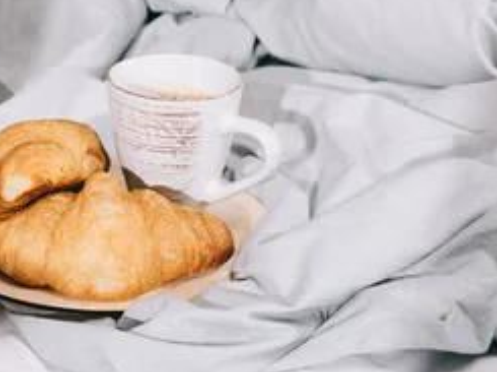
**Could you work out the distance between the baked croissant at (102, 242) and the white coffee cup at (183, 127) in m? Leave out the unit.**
0.12

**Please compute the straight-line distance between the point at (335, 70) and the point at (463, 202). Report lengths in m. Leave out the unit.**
0.47

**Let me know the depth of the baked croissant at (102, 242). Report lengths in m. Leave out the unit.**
1.38

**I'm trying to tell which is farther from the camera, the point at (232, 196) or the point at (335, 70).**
point at (335, 70)

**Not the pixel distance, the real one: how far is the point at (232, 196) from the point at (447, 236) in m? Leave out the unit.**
0.17

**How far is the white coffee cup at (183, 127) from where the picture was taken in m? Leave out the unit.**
1.46

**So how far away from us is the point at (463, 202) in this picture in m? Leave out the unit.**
1.44

